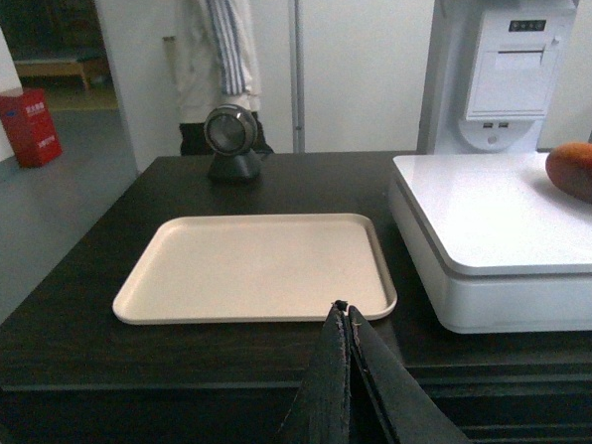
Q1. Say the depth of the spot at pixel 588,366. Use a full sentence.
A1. Relative to the camera, the spot at pixel 588,366 sits at a depth of 34.3 cm.

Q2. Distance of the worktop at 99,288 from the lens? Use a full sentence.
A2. The worktop at 99,288 has a depth from the camera of 47.0 cm.

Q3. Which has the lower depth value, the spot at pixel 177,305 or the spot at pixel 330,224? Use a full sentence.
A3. Looking at the spot at pixel 177,305 and the spot at pixel 330,224, what sits nearer the lens is the spot at pixel 177,305.

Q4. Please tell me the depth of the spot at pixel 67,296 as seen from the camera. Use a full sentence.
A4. The depth of the spot at pixel 67,296 is 45.8 cm.

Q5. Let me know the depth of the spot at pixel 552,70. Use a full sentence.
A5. In this image, the depth of the spot at pixel 552,70 is roughly 56.0 cm.

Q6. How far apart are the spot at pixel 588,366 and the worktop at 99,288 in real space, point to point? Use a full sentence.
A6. Measured point to point, the spot at pixel 588,366 and the worktop at 99,288 are 50.8 cm apart.

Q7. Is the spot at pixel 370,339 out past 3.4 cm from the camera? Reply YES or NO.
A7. YES

